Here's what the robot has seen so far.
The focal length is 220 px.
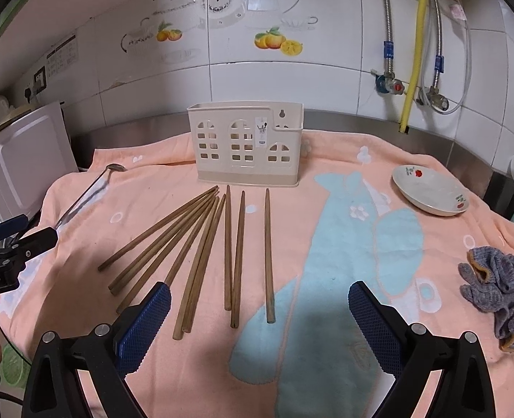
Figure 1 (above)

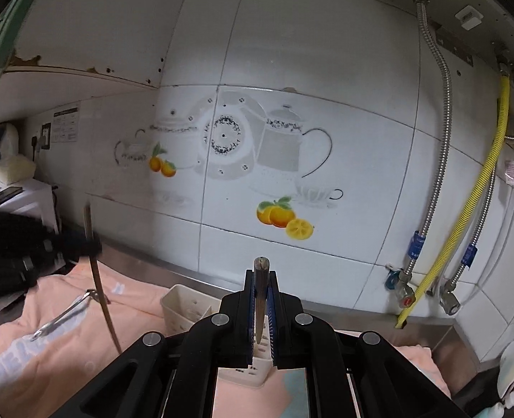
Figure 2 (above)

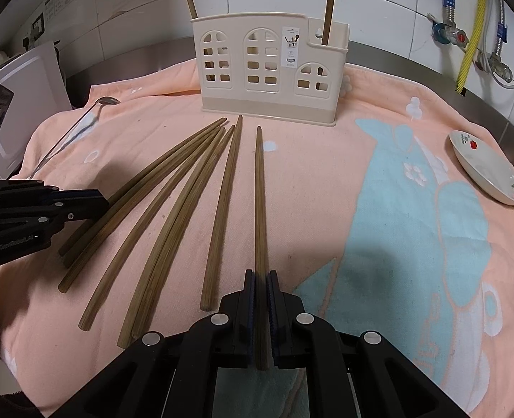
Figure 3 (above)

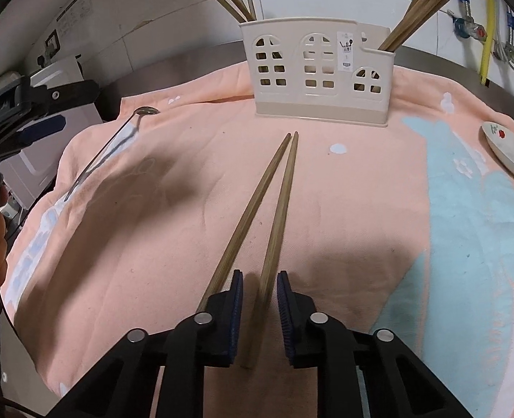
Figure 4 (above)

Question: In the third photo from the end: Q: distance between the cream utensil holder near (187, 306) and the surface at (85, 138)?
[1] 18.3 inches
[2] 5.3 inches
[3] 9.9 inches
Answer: 1

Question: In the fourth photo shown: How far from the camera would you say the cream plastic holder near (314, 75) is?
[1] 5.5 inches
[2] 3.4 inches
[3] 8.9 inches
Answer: 3

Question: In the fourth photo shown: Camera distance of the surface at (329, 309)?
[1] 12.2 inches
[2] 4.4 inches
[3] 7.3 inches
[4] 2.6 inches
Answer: 2

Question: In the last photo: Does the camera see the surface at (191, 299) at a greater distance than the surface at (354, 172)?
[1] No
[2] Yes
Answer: 1

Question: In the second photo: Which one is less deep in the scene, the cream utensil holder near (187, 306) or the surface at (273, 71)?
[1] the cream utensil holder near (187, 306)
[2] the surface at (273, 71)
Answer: 2

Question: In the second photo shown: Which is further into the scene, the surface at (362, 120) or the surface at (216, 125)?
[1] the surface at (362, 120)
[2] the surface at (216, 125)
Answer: 2

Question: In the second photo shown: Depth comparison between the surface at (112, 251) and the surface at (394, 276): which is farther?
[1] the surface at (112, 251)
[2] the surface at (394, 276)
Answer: 1

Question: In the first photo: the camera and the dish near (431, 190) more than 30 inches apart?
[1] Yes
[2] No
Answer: 2

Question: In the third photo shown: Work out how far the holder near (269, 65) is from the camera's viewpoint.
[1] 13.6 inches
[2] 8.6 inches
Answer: 2

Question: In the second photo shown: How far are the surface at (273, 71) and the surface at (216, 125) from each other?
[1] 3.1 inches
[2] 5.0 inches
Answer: 2

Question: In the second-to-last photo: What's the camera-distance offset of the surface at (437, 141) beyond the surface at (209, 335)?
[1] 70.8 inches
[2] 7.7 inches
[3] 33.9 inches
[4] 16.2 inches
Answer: 2

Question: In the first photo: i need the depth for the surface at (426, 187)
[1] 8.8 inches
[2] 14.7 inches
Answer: 2

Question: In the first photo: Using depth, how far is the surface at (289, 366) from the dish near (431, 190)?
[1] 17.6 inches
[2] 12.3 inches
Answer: 1

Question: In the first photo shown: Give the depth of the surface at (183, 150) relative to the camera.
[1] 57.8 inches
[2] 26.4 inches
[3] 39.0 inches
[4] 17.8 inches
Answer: 4

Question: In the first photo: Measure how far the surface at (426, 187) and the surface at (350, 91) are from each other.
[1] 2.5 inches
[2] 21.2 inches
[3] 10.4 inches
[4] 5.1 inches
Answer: 3

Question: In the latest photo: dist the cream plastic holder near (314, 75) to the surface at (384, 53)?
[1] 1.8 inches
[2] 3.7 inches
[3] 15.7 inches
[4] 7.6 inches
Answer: 2

